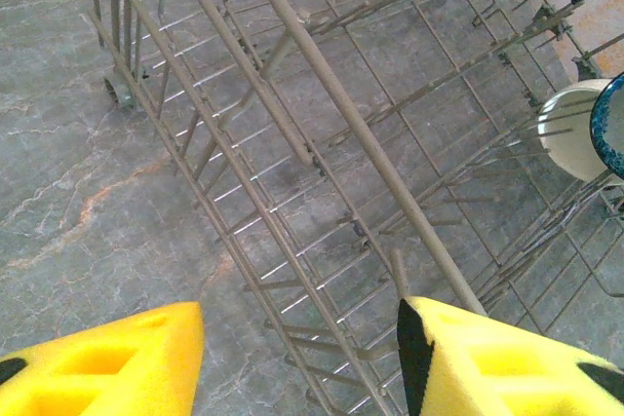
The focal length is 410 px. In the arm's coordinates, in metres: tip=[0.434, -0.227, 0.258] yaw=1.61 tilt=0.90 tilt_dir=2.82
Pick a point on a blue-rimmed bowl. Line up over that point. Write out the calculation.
Blue-rimmed bowl: at (609, 118)
Spot straight below the gripper: (174, 327)
Offset right in the picture ~ 0.338 m
Offset up in the picture ~ 0.168 m
Picture right, in the arm's axes = (cos(yaw), sin(yaw)) = (cos(1.61), sin(1.61)) = (-0.039, 0.999)
Picture up, in the arm's axes = (-sin(yaw), cos(yaw)) = (-0.999, -0.039)
Move = offset right * picture right + offset up * picture up = 0.338 * (-0.039, 0.999) + 0.168 * (-0.999, -0.039) = (-0.181, 0.331) m
New position = tip + move = (0.434, -0.227) + (-0.181, 0.331) = (0.253, 0.104) m
Distance to move = sqrt((-0.181)**2 + 0.331**2) = 0.377 m
Already lined up (within 0.02 m)? 0.377 >= 0.02, so no
